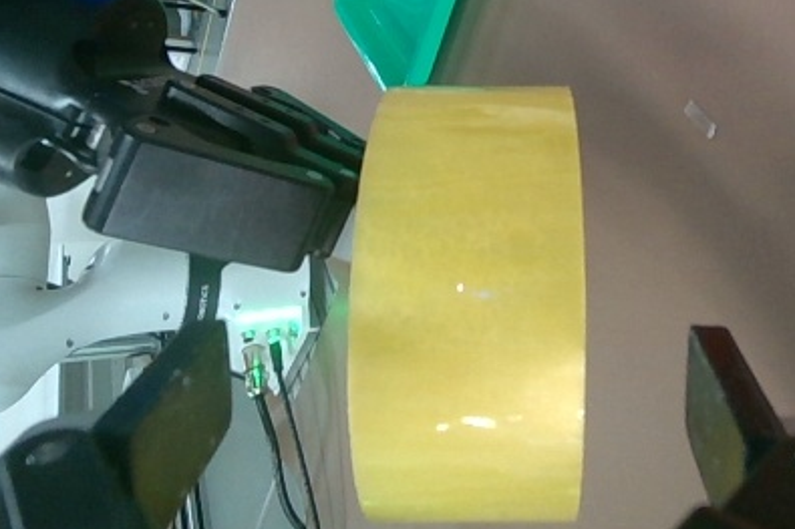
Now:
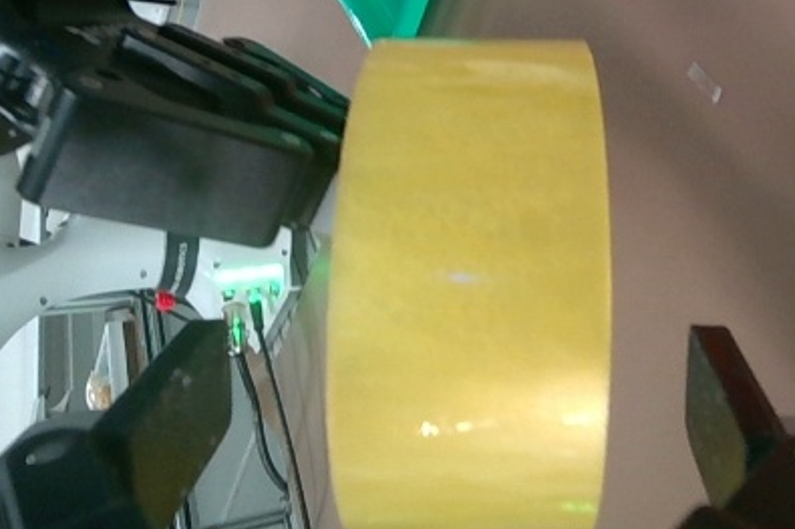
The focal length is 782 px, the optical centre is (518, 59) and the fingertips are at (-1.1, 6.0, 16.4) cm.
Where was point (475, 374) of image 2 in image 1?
[472, 371]
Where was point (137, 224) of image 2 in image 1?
[180, 252]
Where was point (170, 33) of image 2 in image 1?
[206, 83]
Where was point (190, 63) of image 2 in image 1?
[225, 110]
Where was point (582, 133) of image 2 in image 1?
[561, 165]
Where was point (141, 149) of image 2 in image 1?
[188, 184]
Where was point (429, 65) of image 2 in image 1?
[433, 109]
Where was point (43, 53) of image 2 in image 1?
[101, 103]
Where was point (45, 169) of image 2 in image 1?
[107, 202]
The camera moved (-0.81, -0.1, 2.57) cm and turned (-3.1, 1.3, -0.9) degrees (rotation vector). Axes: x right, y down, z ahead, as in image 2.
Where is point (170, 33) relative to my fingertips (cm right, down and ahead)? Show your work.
Same point in image 1: (206, 83)
Lens distortion: small, but the parallax is too slight for a reliable depth
Depth by eye: about 20.7 cm
Right of the camera = (x - centre x) * depth / focal length = (170 - 518) * 20.7 / 782 = -9.2 cm
Down from the camera = (y - centre y) * depth / focal length = (33 - 59) * 20.7 / 782 = -0.7 cm
From the fingertips = (right, down, depth) - fingertips = (-9.2, -0.7, 20.7) - (-1.1, 6.0, 16.4) = (-8.1, -6.7, 4.3) cm
Would closing now pinch that exact spot? no
